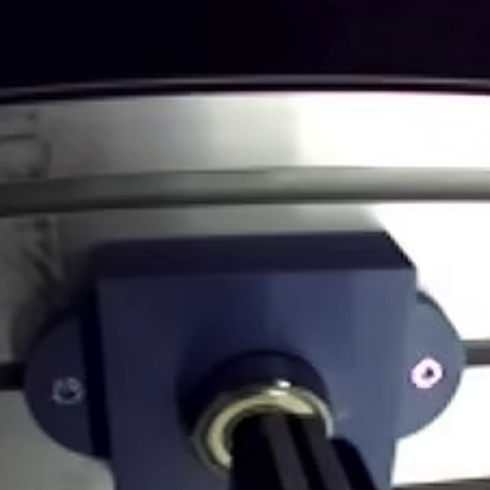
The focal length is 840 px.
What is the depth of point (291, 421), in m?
0.169
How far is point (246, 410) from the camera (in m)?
0.191
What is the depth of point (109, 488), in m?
0.246
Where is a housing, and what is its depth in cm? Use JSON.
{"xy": [252, 330], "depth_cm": 19.3}
